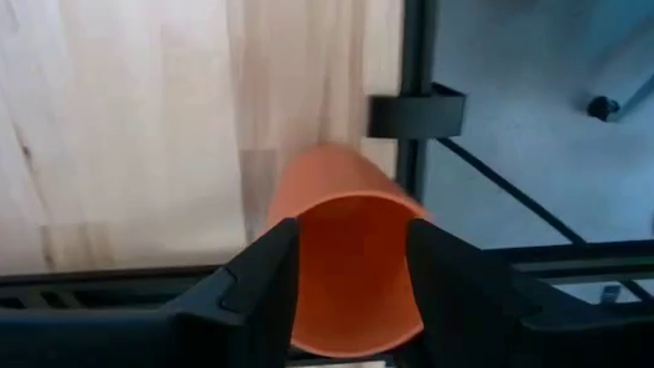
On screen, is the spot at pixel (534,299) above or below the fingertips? In the shot, the spot at pixel (534,299) is below the fingertips.
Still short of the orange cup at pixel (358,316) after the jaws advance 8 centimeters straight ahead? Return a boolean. false
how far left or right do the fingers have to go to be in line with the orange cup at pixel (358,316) Should be 0.5 inches right.
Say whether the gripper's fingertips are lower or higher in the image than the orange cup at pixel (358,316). In the image, the gripper's fingertips appear higher than the orange cup at pixel (358,316).
